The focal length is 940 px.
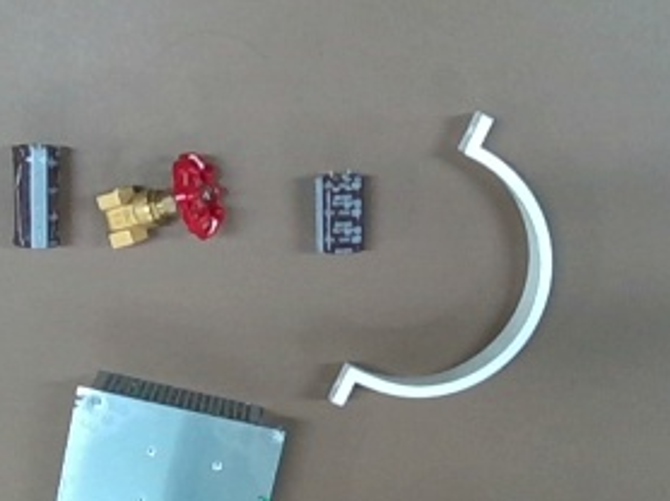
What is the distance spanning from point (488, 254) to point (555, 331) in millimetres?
67

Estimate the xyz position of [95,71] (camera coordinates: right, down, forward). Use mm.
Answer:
(-147, -110, 562)

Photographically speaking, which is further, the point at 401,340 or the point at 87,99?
the point at 401,340

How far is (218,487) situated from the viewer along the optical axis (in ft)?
1.875

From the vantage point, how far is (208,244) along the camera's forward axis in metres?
0.585

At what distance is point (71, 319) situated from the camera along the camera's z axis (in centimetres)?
58.6

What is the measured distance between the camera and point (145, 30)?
0.561 metres

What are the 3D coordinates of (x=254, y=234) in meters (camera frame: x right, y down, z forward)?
(-0.052, -0.010, 0.586)

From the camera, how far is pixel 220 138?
57.5 cm

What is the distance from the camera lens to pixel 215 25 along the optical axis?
56.3cm

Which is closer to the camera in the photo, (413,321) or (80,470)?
(80,470)

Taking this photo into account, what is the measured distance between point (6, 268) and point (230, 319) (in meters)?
0.146

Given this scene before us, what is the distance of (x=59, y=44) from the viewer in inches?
21.97

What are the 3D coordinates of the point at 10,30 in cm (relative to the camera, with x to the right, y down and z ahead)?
(-19.8, -13.5, 55.5)

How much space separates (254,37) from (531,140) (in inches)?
7.15

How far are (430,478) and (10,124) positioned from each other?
0.352m

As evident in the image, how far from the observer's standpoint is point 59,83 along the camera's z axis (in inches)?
22.12

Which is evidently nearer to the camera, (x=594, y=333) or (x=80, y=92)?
(x=80, y=92)

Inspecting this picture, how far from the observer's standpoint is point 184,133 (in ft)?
1.878

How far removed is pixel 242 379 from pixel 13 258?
16.5 centimetres

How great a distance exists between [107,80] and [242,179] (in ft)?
0.336
